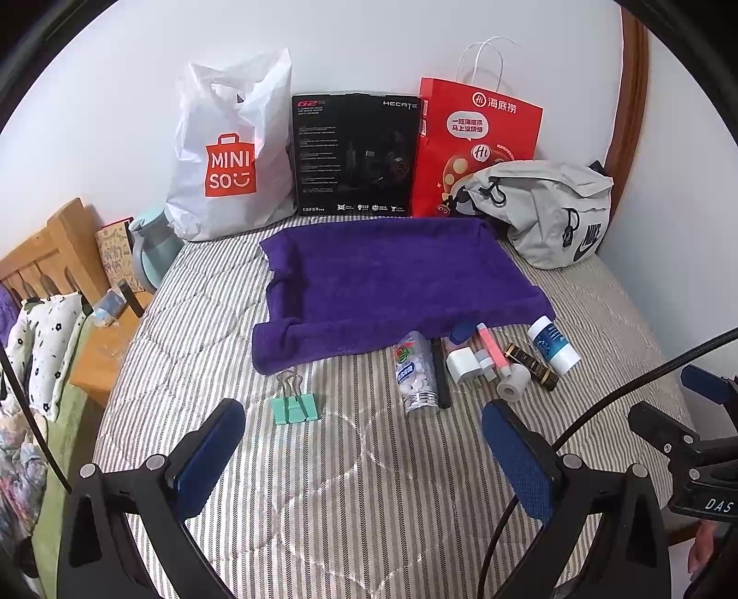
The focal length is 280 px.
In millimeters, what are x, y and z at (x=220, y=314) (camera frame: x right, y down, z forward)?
(-192, -7, 343)

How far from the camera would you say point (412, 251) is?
0.432 m

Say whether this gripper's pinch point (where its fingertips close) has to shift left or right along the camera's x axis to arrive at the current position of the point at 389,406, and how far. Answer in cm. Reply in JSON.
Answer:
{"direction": "right", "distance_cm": 2.4}

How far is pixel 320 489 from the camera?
0.211 meters

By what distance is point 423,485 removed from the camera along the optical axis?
0.703ft

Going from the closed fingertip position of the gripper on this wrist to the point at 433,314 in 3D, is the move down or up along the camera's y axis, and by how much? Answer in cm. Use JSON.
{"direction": "up", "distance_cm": 4.1}

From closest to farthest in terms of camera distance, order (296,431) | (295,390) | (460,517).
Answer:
1. (460,517)
2. (296,431)
3. (295,390)

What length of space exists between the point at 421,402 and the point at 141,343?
0.369 m

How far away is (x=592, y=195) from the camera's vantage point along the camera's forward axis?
15.45 inches

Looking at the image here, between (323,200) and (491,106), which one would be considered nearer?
(491,106)

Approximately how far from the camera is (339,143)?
40.4 cm

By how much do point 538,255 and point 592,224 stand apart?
15.5 cm

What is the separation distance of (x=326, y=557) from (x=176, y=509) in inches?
7.35

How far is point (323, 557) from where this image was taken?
0.168m

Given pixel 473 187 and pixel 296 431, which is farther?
pixel 473 187

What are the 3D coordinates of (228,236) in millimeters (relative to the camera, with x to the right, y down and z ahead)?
(-253, -154, 468)

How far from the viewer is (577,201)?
14.50 inches

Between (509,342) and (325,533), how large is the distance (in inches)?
11.70

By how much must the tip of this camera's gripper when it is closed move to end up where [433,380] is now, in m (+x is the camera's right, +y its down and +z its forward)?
(0.066, 0.024, 0.133)

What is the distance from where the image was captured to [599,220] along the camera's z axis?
399mm

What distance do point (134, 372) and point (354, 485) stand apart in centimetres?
30.2

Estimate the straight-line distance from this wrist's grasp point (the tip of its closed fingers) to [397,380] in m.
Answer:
0.151

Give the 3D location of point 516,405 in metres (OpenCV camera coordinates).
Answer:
(0.163, 0.093, 0.265)

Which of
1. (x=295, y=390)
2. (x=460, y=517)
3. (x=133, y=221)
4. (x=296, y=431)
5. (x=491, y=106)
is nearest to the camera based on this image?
(x=460, y=517)

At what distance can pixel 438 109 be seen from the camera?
1.139ft

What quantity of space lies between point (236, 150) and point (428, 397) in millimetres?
418
